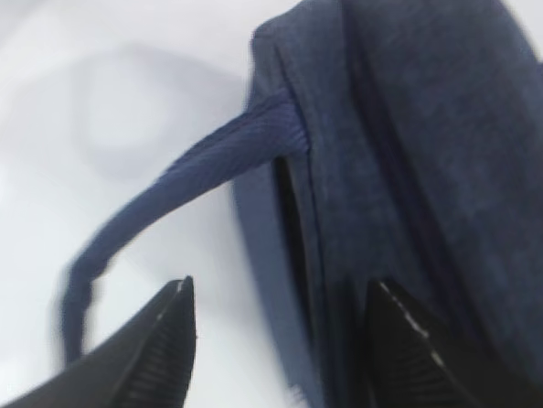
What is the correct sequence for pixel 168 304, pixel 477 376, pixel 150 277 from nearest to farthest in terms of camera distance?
pixel 477 376 < pixel 168 304 < pixel 150 277

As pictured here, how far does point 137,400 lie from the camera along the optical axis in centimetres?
8.9

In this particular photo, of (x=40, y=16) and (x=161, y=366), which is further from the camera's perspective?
(x=40, y=16)

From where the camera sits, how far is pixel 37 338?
0.967 ft

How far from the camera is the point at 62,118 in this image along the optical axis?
0.34m

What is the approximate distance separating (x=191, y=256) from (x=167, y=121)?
10.6 cm

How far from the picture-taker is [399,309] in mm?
107

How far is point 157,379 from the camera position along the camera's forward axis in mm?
100

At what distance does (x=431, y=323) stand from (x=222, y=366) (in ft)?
0.72

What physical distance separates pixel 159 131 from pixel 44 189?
9.0 centimetres

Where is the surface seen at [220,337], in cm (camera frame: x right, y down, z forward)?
(-3.3, 8.7, 29.9)

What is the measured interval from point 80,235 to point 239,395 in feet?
0.49

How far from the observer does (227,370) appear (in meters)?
0.29

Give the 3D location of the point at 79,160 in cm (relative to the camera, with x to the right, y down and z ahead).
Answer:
(-13.9, -3.2, 32.6)

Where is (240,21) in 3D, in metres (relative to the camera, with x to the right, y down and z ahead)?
(-0.025, -0.149, 0.365)

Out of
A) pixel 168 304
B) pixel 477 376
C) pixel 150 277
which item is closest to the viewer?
pixel 477 376

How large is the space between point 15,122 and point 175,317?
0.936 feet

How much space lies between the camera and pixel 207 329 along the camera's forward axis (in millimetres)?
299

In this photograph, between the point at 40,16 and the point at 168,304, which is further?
the point at 40,16

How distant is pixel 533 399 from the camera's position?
7.3 cm

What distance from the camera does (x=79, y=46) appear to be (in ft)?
1.15

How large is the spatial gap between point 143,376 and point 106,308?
0.739ft

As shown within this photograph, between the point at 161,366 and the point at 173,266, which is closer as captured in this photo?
the point at 161,366
